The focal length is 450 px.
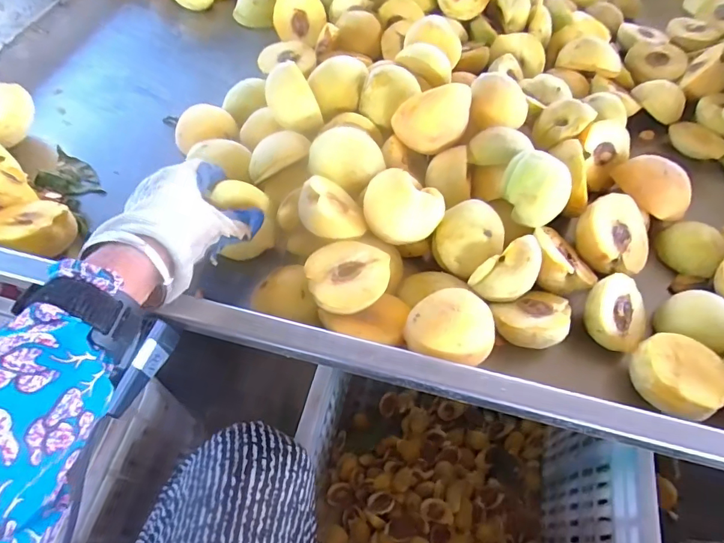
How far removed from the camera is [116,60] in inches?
23.18

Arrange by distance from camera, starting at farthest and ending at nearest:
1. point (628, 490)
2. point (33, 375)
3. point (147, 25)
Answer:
1. point (147, 25)
2. point (628, 490)
3. point (33, 375)

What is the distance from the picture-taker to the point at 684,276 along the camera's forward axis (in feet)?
1.436

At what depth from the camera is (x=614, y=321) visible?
0.368 meters

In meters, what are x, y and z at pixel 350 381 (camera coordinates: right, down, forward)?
(-0.018, 0.182, 0.749)

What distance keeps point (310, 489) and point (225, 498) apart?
68mm

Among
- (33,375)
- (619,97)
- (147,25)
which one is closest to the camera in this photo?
(33,375)

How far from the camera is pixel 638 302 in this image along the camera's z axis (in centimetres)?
38.9

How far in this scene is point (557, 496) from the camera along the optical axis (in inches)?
23.93

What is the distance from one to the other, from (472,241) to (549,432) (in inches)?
18.17

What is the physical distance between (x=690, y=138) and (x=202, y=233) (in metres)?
0.557

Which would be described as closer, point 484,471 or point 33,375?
point 33,375

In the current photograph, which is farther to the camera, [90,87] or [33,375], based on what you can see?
[90,87]

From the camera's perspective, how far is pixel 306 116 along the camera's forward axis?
43.8cm

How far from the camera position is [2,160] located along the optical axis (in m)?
0.424

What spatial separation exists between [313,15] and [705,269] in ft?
1.757

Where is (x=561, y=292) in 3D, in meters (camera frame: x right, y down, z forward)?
(0.171, 0.018, 0.389)

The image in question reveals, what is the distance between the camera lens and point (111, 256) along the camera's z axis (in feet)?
0.939

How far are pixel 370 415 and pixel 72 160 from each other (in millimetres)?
532

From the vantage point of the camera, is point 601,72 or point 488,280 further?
point 601,72

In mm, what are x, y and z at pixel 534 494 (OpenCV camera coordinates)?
(252, 324, 662)

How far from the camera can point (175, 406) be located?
60.5 cm

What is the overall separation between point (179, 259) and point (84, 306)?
0.215 feet
